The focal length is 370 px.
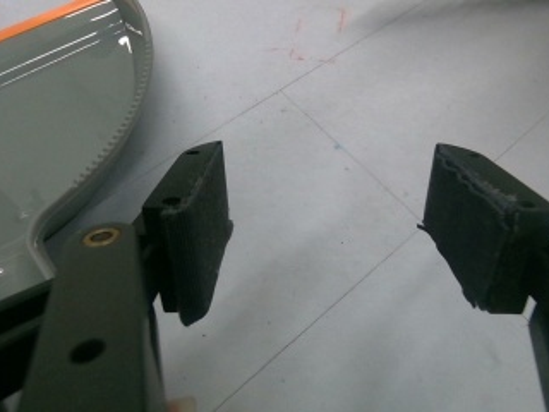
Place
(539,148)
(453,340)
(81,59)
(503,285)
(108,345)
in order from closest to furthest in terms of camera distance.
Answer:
1. (108,345)
2. (503,285)
3. (453,340)
4. (539,148)
5. (81,59)

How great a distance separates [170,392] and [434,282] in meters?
0.099

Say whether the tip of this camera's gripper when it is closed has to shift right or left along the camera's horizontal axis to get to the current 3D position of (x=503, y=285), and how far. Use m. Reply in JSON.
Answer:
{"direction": "right", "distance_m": 0.036}

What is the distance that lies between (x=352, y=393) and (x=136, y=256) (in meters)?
0.086

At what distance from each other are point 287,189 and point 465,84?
104mm

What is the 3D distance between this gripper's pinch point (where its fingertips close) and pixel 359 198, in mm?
50

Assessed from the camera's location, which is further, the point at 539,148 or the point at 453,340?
the point at 539,148

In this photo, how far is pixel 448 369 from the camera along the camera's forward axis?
11.9 centimetres

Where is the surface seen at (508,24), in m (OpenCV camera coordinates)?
(0.125, -0.097, 0.188)

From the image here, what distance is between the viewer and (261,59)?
0.629 ft

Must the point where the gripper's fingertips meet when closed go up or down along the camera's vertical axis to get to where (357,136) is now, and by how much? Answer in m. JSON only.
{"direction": "up", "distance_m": 0.027}

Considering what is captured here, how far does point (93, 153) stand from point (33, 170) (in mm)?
25

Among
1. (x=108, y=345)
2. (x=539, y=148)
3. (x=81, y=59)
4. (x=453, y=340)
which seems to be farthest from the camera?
(x=81, y=59)

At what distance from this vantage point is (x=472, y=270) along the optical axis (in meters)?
0.084

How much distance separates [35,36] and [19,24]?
0.55 inches

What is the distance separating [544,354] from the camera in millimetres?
67

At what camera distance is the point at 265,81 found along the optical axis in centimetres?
18.5

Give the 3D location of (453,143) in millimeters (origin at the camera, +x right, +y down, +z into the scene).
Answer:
(80, -28, 160)

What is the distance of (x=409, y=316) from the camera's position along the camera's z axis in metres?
0.129

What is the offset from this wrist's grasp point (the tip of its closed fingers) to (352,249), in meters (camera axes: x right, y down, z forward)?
(0.016, 0.021, 0.035)

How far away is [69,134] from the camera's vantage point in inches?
6.93

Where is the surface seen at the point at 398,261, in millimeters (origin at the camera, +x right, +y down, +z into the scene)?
(47, 21, 138)

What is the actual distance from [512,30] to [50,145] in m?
0.235

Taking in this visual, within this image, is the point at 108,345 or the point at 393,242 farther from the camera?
the point at 393,242

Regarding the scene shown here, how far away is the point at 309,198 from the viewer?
154mm

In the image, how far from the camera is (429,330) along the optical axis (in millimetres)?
126

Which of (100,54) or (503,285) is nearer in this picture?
(503,285)
